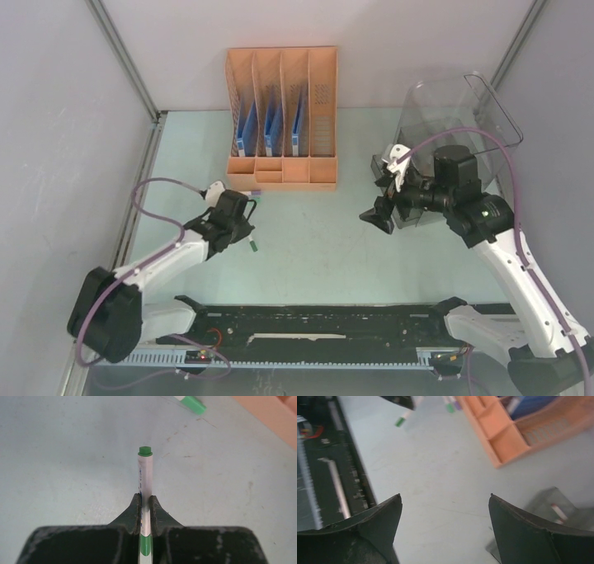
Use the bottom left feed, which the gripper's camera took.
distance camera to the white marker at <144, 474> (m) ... 0.114
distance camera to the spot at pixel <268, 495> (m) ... 0.253
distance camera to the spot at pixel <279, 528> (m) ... 0.282
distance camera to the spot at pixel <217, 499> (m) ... 0.226
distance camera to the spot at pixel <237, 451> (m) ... 0.214
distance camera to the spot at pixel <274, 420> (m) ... 0.195
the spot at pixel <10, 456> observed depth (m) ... 0.146
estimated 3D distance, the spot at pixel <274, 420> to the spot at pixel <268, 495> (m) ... 0.126
